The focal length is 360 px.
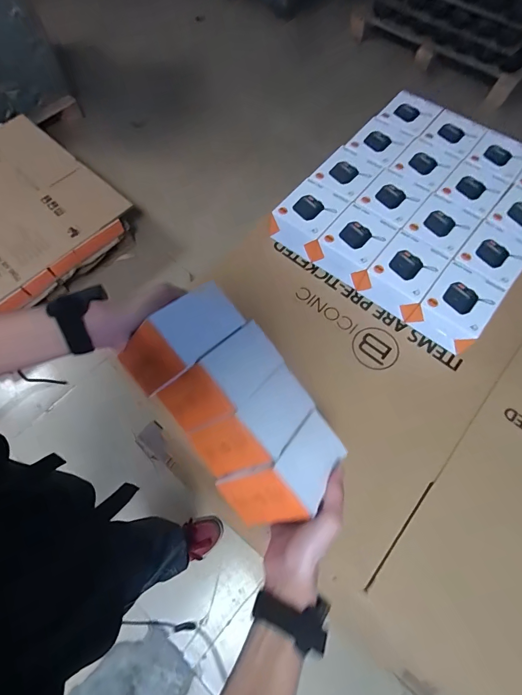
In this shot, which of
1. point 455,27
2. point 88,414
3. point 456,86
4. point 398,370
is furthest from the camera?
point 456,86

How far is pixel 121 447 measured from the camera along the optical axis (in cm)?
124.0

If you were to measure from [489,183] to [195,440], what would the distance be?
0.68m

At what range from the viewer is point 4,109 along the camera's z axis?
155.1cm

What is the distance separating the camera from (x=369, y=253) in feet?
1.98

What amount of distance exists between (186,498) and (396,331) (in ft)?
3.08

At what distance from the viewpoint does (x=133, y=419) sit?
49.98 inches

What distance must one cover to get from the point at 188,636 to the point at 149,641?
114 millimetres

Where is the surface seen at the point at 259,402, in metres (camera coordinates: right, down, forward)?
(-0.001, 0.058, 0.374)

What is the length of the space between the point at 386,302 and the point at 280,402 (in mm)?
340

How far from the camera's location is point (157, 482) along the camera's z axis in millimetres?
1219

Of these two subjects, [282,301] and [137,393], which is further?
[137,393]

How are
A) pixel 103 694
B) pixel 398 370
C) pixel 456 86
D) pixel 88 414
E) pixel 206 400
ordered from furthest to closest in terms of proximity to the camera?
1. pixel 456 86
2. pixel 88 414
3. pixel 103 694
4. pixel 398 370
5. pixel 206 400

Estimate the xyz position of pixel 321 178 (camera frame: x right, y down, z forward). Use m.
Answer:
(0.109, -0.307, 0.665)

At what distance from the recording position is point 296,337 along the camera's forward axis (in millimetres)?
641

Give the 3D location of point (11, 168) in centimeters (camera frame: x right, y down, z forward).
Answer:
(-101.6, -72.7, 145.3)

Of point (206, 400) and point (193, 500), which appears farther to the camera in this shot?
point (193, 500)

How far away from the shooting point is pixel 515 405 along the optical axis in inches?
21.86

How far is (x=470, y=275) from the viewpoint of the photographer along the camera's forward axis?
1.909ft

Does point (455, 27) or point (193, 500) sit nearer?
point (193, 500)

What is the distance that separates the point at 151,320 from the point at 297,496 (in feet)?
0.72

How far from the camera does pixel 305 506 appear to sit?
0.34 m

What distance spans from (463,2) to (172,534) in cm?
251.5
